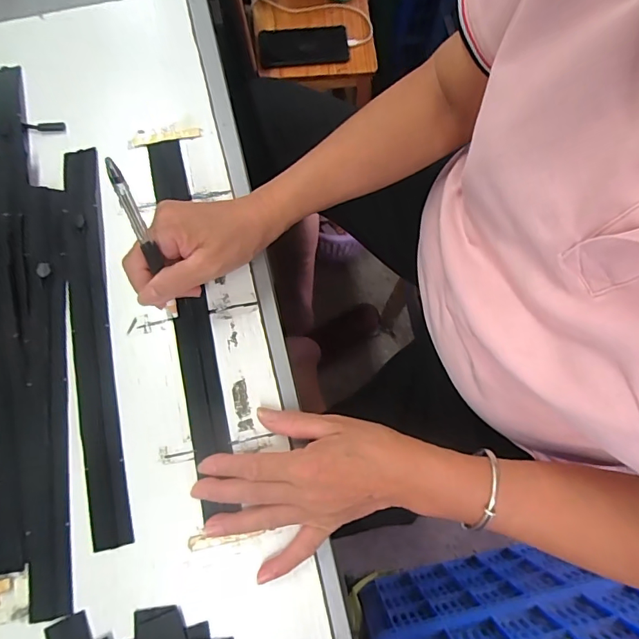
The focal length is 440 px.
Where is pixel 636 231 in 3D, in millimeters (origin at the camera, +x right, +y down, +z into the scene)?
(135, -37, 189)

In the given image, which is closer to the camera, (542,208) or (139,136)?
(542,208)

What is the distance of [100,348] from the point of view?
0.381 metres

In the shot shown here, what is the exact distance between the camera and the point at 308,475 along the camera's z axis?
0.323m

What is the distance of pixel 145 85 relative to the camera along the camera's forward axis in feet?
1.454

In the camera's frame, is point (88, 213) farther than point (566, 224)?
Yes

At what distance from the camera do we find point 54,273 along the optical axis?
0.390m

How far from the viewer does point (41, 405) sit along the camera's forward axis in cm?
36.8

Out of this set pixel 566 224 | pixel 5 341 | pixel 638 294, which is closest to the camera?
pixel 638 294

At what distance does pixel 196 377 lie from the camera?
38.5cm

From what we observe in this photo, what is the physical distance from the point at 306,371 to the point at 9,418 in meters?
0.501

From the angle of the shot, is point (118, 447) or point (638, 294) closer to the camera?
point (638, 294)

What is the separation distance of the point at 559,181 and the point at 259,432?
0.278 meters

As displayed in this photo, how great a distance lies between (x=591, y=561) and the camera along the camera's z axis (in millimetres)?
319

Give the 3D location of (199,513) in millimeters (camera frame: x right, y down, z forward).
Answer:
(-95, 154, 353)

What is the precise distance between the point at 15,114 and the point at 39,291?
183 mm

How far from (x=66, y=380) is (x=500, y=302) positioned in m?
0.351

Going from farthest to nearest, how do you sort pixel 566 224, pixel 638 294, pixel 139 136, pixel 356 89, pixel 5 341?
pixel 356 89 → pixel 139 136 → pixel 5 341 → pixel 566 224 → pixel 638 294

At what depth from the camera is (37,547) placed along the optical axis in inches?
13.47

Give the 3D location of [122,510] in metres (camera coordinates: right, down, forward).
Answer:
(-0.157, 0.152, 0.353)

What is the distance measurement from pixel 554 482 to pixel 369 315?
0.817 metres

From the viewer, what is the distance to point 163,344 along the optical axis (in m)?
0.386

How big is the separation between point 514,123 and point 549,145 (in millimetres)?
24
